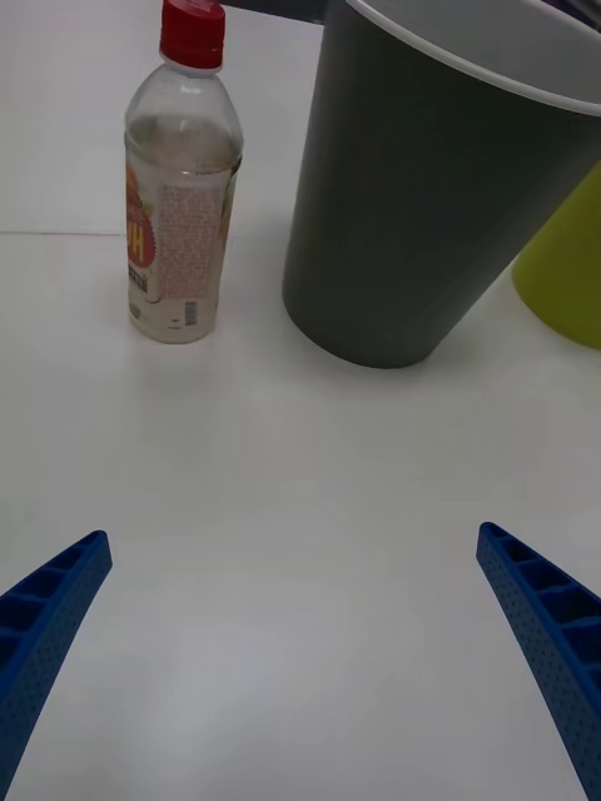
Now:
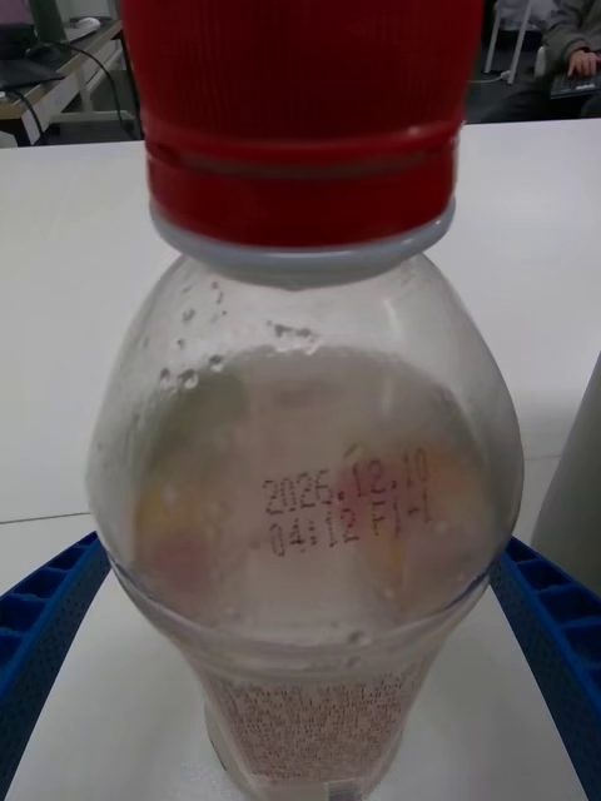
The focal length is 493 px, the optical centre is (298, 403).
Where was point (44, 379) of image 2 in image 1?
out of view
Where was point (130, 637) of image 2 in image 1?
[80, 285]
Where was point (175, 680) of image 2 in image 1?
[107, 301]
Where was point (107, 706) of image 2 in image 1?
[73, 307]
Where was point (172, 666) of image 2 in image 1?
[105, 296]
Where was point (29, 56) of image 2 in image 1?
out of view
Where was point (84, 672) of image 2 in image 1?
[58, 295]
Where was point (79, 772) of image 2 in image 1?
[65, 326]
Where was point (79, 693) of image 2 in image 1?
[57, 302]
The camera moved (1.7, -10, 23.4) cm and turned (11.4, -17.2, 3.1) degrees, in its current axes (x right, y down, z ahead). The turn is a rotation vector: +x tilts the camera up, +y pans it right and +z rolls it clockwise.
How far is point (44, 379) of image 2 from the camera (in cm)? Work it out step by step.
In image 1: out of view, so can't triangulate
Estimated depth ~ 31.1 cm
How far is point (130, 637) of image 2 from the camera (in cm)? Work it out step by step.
In image 1: (80, 285)
Lens distortion: small
Without the rotation = (80, 285) rotated by (-11.4, 17.2, -3.1) degrees = (241, 398)
Shift in y = 398 - 637 = -239 px
Pixels from centre = 398 - 403 = -5 px
Depth = (focal length * move down - pixels from centre * move ahead) / shift = (493 * (-10) - (-5) * 23.4) / (-239) = (-4930 - (-117)) / (-239) = -4813 / (-239) = 20.1 cm
